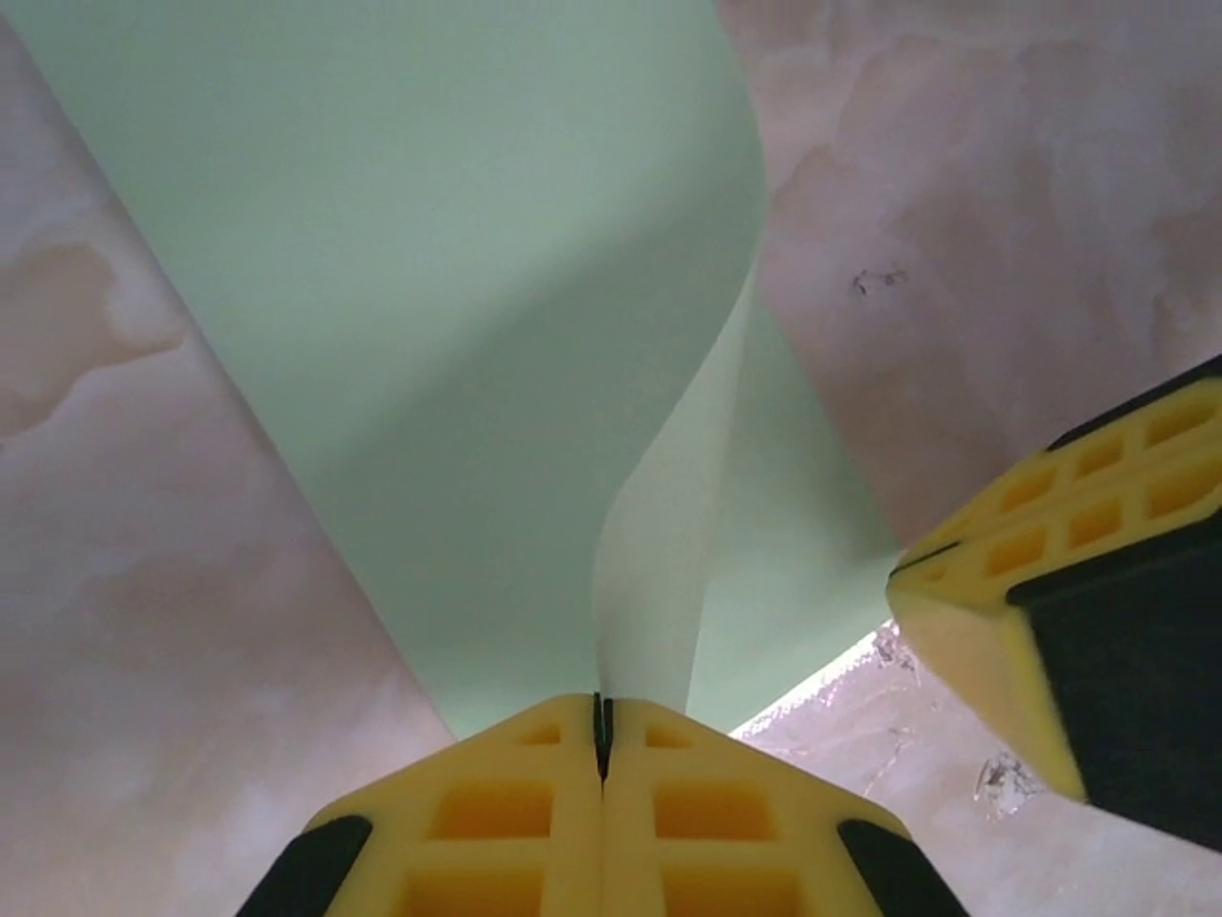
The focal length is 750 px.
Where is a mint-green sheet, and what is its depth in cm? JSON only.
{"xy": [451, 228], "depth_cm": 14.4}
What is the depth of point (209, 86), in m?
0.137
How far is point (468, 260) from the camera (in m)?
0.145
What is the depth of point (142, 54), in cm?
13.5
